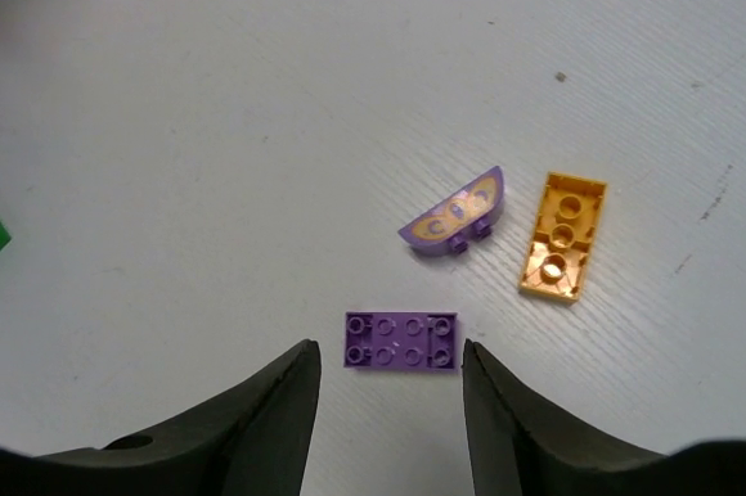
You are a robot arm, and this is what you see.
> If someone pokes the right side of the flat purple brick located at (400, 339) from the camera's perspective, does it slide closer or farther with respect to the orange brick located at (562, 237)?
Farther
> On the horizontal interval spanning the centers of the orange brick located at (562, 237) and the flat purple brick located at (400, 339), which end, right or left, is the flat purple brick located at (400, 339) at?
Left
